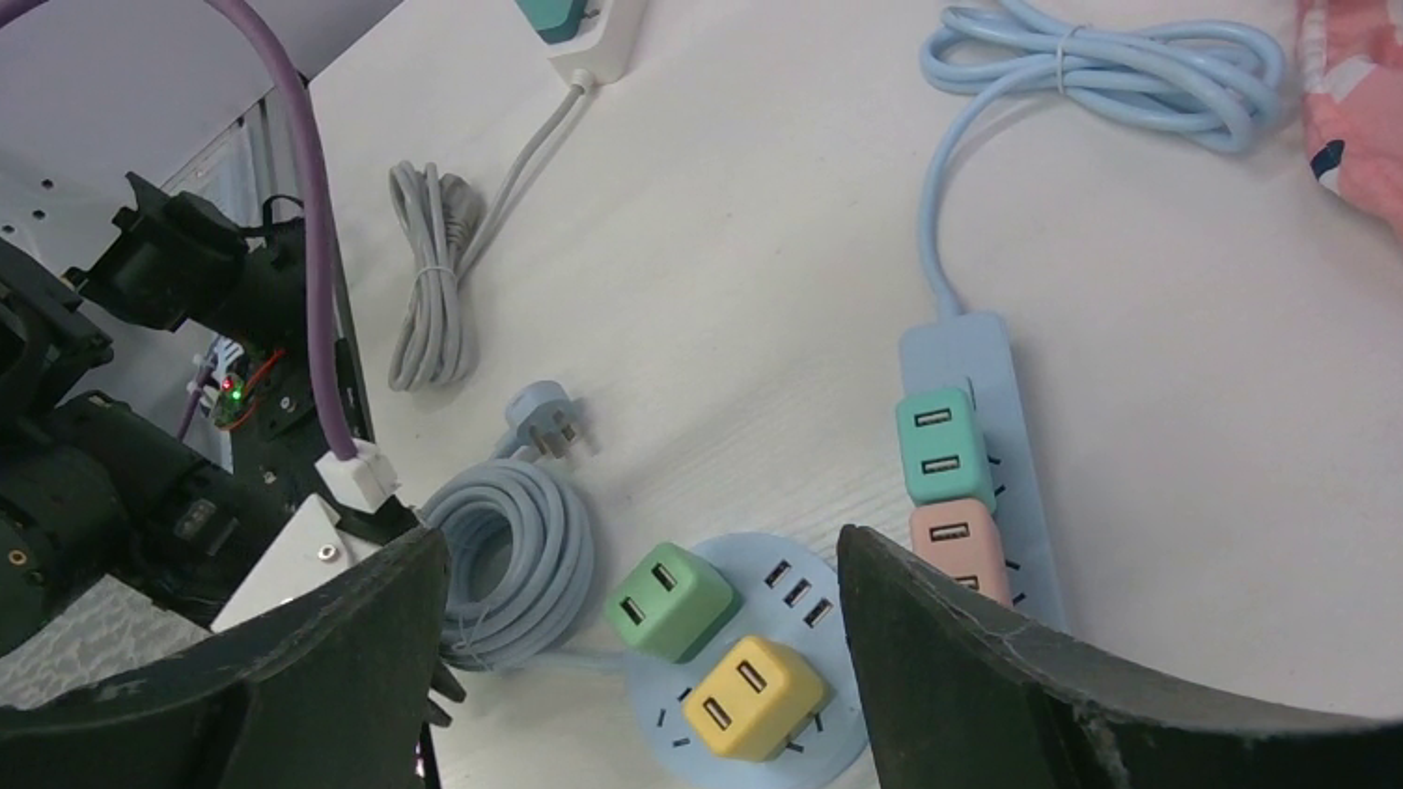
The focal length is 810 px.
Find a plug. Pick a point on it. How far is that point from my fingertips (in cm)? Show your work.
Where the fingertips would meet: pixel (638, 541), depth ≈ 15.0 cm
Plug: pixel (758, 698), depth ≈ 27.4 cm
Forward = object depth − fingertip depth = 27.4 − 15.0 = 12.4 cm
Right of the fingertips ≈ 3.9 cm
Down from the fingertips ≈ 6.8 cm
Total distance = √(forward² + right² + down²) = √(12.4² + 3.9² + 6.8²) = 14.7 cm
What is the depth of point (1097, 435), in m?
0.324
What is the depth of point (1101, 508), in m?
0.313
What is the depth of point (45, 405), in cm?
28.3
